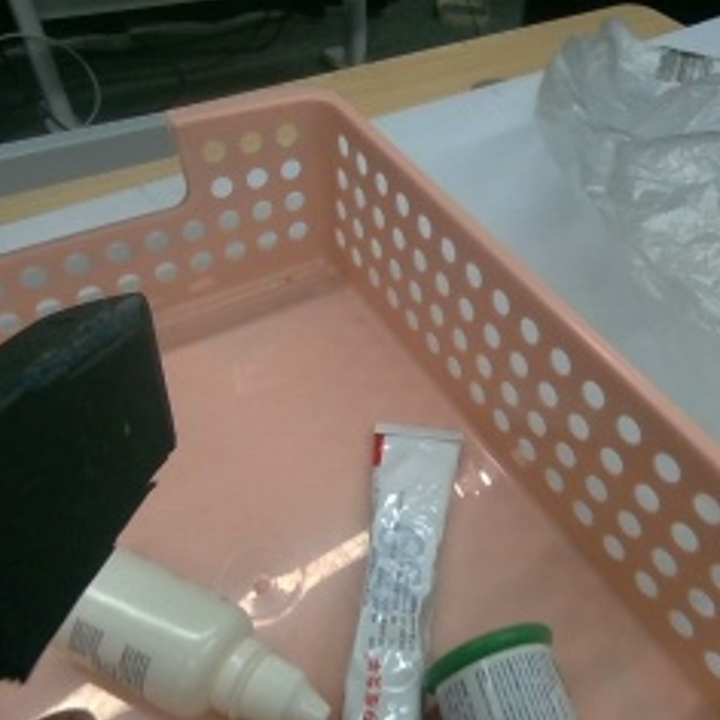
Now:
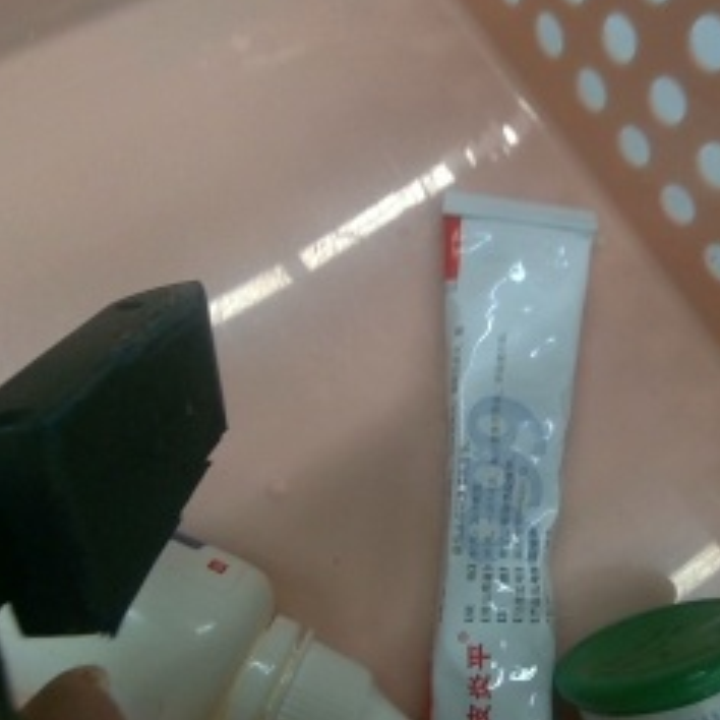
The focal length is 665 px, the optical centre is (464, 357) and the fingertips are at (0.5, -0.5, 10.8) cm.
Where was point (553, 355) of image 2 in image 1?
[433, 500]
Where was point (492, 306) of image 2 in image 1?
[397, 477]
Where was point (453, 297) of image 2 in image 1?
[376, 475]
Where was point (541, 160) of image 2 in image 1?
[436, 409]
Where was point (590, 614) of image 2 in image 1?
[447, 645]
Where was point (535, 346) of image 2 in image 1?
[422, 495]
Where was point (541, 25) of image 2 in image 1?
[428, 339]
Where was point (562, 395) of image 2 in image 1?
[438, 523]
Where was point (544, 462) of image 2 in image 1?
[424, 559]
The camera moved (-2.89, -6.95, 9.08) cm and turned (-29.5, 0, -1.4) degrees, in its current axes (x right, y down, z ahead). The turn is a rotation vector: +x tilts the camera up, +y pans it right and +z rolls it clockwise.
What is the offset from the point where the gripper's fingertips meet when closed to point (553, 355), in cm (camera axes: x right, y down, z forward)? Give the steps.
Match in image 1: (433, 500)
Lens distortion: small
Corrected for the turn = (433, 500) rotated by (29.5, 0, 1.4) degrees = (433, 148)
Shift in y = 148 − 355 = -207 px
Pixels from centre = 148 − 357 = -209 px
Depth = (focal length × move down − pixels from centre × move ahead) / shift = (665 × (-6.95) − (-209) × 9.08) / (-207) = (-4621.75 − (-1897.72)) / (-207) = -2724.03 / (-207) = 13.2 cm
Right of the camera = (x − centre x) × depth / focal length = (553 − 464) × 13.2 / 665 = 1.8 cm
Down from the camera = (y − centre y) × depth / focal length = (355 − 357) × 13.2 / 665 = 0.0 cm
Offset = (right, down, depth) − fingertips = (1.8, 0.0, 13.2) − (0.5, -0.5, 10.8) = (1.3, 0.5, 2.4) cm
Between the fingers? no
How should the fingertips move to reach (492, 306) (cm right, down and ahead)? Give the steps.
Match in image 1: (397, 477)
Lens distortion: small
Corrected for the turn = (397, 477) rotated by (29.5, 0, 1.4) degrees = (395, 123)
Shift in y = 123 − 306 = -183 px
Pixels from centre = 123 − 357 = -234 px
Depth = (focal length × move down − pixels from centre × move ahead) / shift = (665 × (-6.95) − (-234) × 9.08) / (-183) = (-4621.75 − (-2124.72)) / (-183) = -2497.03 / (-183) = 13.6 cm
Right of the camera = (x − centre x) × depth / focal length = (492 − 464) × 13.6 / 665 = 0.6 cm
Down from the camera = (y − centre y) × depth / focal length = (306 − 357) × 13.6 / 665 = -1.0 cm
Offset = (right, down, depth) − fingertips = (0.6, -1.0, 13.6) − (0.5, -0.5, 10.8) = (0.1, -0.5, 2.8) cm
Between the fingers? no
